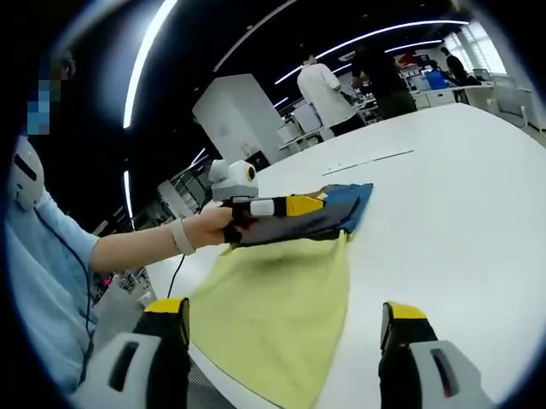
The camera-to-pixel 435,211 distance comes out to 0.181 metres.
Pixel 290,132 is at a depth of 2.470 metres.
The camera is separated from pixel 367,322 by 0.136 metres.
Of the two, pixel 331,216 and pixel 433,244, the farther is pixel 331,216.
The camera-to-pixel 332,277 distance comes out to 0.203 metres.
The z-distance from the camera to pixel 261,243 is 0.378 metres.
